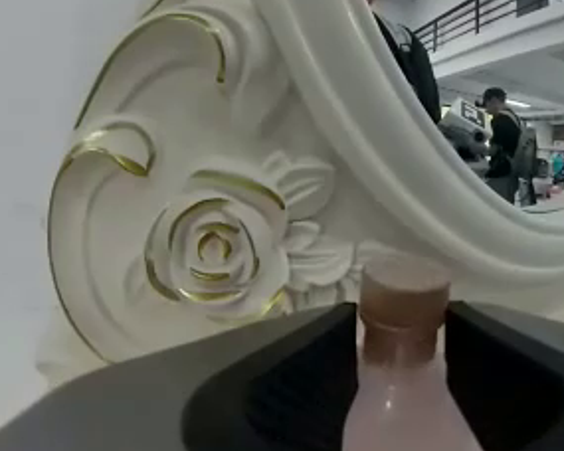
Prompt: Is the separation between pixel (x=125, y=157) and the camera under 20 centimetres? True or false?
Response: true

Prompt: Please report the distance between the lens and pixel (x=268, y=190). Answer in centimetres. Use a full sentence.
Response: In this image, the depth of pixel (x=268, y=190) is roughly 13.7 centimetres.

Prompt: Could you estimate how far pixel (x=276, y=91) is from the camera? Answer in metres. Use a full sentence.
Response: Looking through the camera, pixel (x=276, y=91) is about 0.130 metres away.

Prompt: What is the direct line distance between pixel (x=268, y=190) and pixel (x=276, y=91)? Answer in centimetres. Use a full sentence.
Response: The estimated distance from pixel (x=276, y=91) to pixel (x=268, y=190) is 4.5 centimetres.

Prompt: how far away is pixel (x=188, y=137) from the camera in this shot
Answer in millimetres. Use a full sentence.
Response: Seen from the camera, pixel (x=188, y=137) lies at a depth of 135 millimetres.

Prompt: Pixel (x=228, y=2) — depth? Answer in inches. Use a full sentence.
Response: The distance between the lens and pixel (x=228, y=2) is 4.6 inches.

